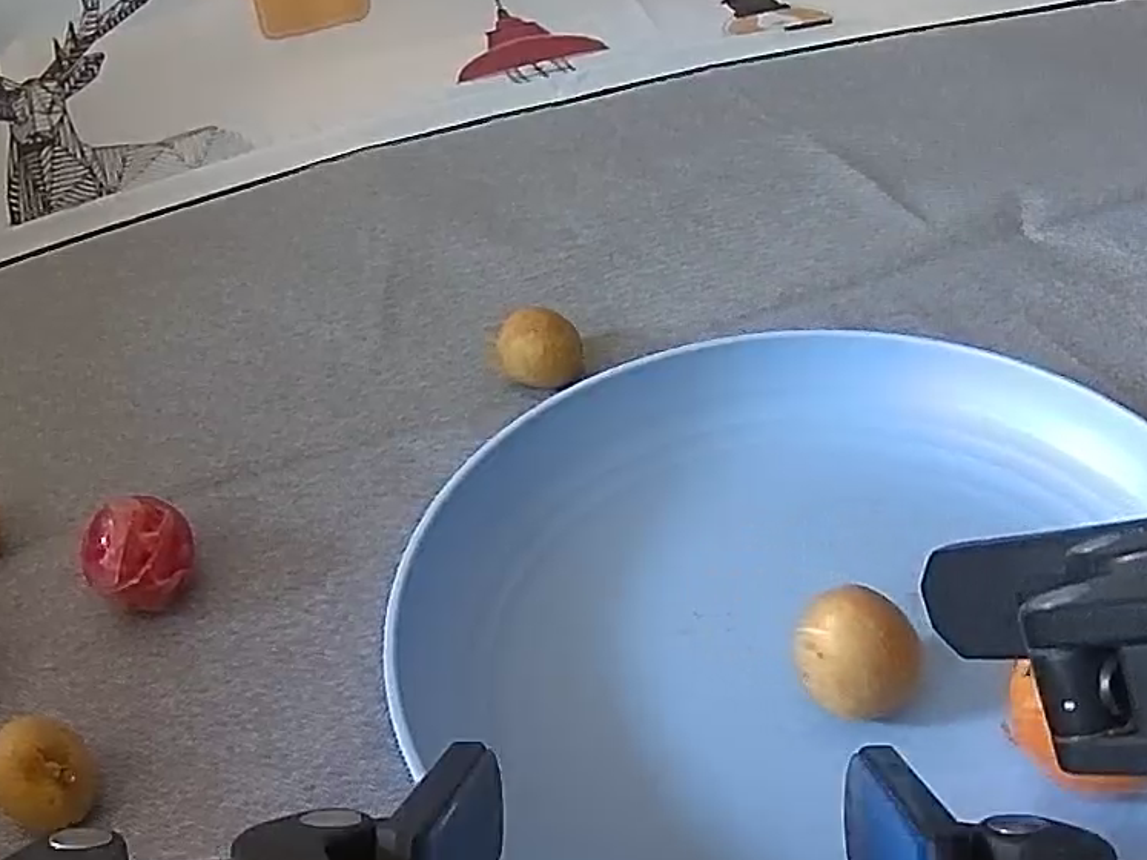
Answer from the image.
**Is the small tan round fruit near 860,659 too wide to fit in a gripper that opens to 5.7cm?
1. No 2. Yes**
1

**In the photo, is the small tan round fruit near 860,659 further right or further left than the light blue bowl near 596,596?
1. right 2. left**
1

